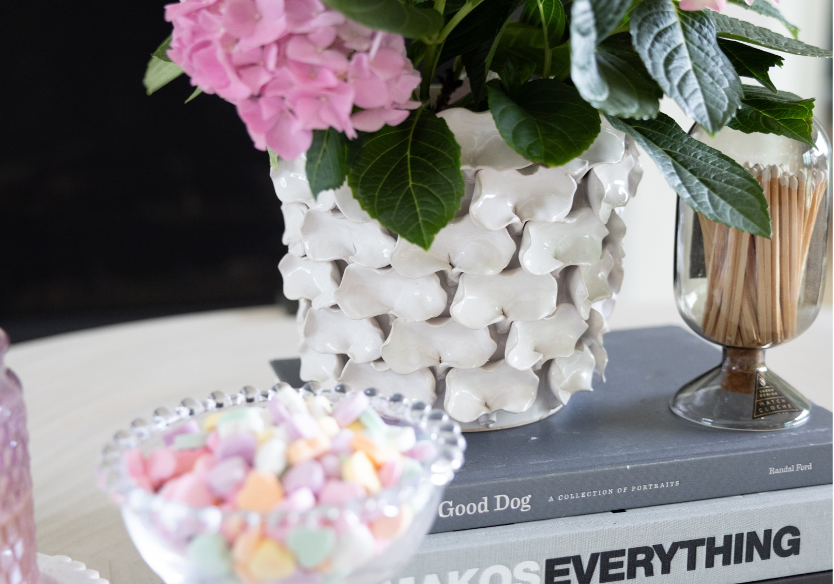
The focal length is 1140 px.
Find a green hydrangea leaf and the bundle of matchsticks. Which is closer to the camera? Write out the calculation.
Green hydrangea leaf: pixel (701, 174), depth ≈ 55.2 cm
Bundle of matchsticks: pixel (761, 263), depth ≈ 62.2 cm
Compare the depths: 55.2 < 62.2
Answer: green hydrangea leaf
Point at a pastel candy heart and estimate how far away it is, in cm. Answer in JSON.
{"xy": [188, 491], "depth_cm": 43.7}
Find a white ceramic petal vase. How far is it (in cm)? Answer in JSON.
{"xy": [469, 280], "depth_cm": 57.6}
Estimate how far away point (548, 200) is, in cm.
56.2
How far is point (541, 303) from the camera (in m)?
0.584
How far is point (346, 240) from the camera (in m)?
0.583
